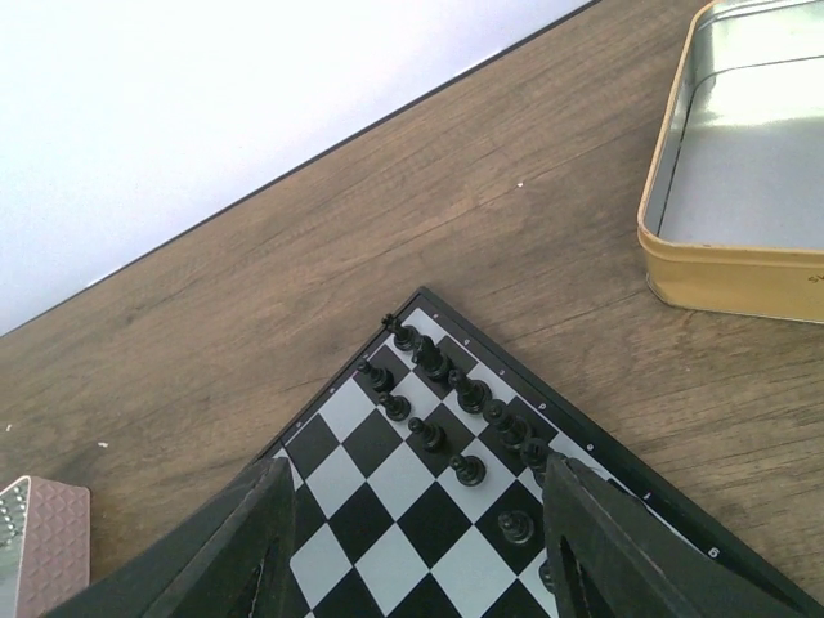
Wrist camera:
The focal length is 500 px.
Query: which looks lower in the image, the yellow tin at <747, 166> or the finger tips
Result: The finger tips.
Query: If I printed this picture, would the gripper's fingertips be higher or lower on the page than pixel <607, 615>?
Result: Higher.
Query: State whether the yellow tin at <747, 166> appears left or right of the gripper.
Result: Right.
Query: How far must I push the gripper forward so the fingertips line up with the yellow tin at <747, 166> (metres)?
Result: About 0.237 m.
